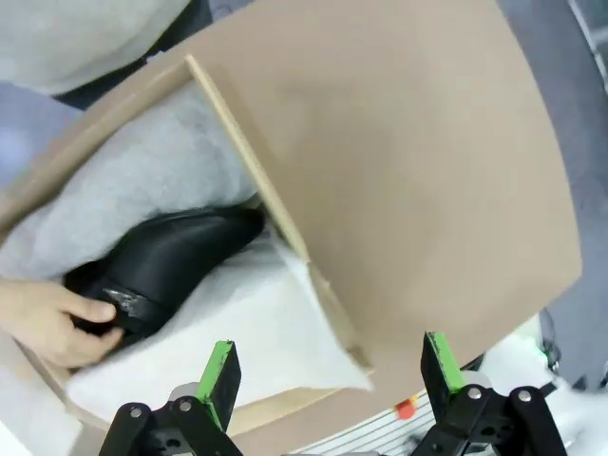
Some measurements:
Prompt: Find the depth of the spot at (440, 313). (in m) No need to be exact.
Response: About 0.46 meters from the camera.

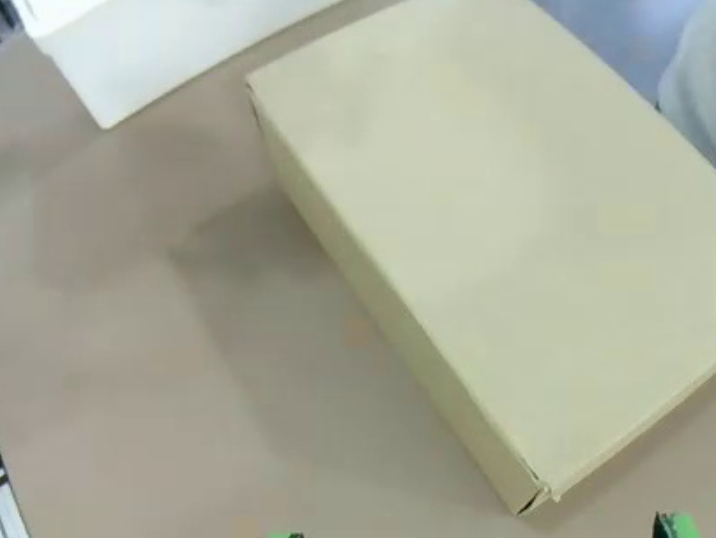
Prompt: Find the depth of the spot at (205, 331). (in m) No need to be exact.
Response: About 0.49 meters from the camera.

